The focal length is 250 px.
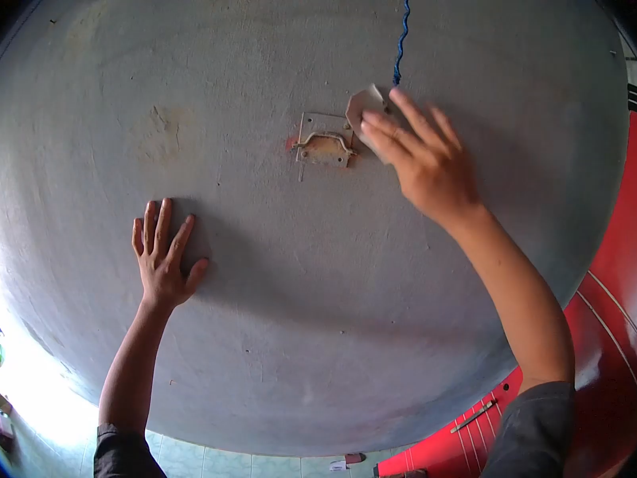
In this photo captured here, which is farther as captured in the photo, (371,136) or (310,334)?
(310,334)

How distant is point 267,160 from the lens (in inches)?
11.06

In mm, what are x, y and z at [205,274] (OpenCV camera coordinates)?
(-180, 54, 357)

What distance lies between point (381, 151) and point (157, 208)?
0.30 m

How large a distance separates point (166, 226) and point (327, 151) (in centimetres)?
23.9

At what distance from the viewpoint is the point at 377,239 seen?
0.35 metres

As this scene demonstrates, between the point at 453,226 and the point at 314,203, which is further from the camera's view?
the point at 314,203

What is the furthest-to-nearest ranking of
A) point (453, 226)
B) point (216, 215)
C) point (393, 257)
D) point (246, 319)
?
point (246, 319), point (393, 257), point (216, 215), point (453, 226)

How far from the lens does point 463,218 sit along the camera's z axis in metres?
0.23

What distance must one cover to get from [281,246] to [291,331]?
7.28 inches

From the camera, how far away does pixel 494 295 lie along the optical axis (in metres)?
0.23

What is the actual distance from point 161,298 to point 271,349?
247mm

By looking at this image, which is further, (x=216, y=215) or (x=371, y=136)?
(x=216, y=215)

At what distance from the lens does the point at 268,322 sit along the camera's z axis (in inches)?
16.40

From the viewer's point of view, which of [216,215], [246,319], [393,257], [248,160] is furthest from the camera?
[246,319]

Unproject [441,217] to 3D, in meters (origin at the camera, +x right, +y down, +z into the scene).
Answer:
(0.137, -0.025, 0.248)

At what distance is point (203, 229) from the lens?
32.0 cm

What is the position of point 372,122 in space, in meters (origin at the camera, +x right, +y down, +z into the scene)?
(0.061, -0.133, 0.251)

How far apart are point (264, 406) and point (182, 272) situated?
1.780ft

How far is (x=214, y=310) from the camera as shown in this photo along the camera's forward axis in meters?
0.40

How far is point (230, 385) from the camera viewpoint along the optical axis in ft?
1.76

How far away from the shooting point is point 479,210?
0.23 meters

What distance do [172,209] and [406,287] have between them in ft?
1.27
